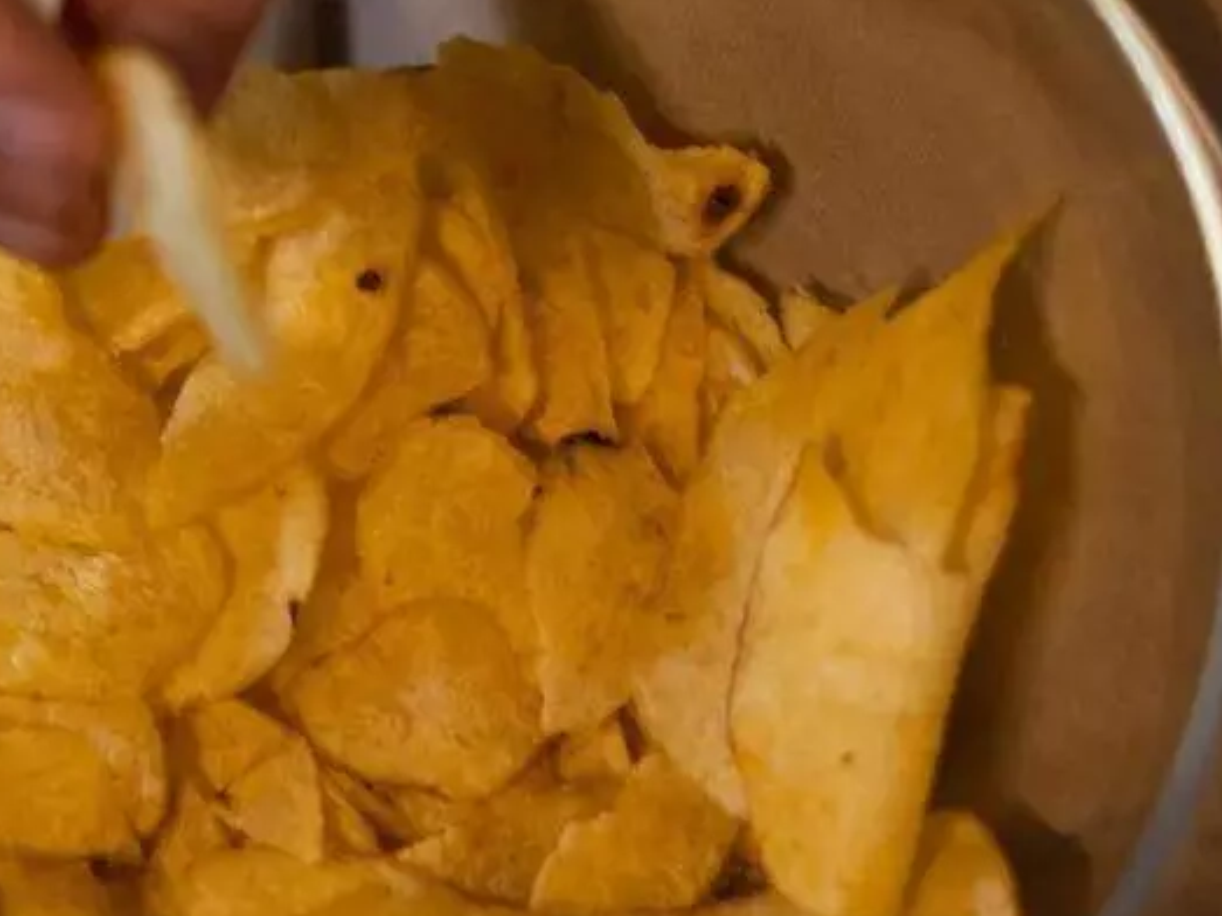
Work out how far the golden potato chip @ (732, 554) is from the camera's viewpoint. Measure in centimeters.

44.2

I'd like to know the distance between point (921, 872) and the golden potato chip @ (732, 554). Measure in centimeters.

4.6

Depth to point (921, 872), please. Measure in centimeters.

42.2

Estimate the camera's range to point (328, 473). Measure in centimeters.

46.7

